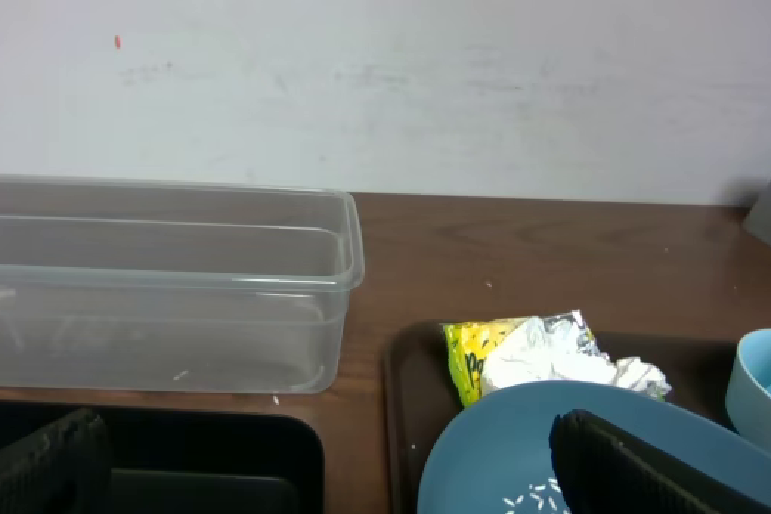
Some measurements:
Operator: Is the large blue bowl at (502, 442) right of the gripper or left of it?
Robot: right
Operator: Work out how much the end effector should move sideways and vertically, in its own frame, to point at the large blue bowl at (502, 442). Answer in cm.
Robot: right by 9.6 centimeters; down by 13.0 centimeters
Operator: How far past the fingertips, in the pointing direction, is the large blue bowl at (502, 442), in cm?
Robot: about 12.3 centimeters
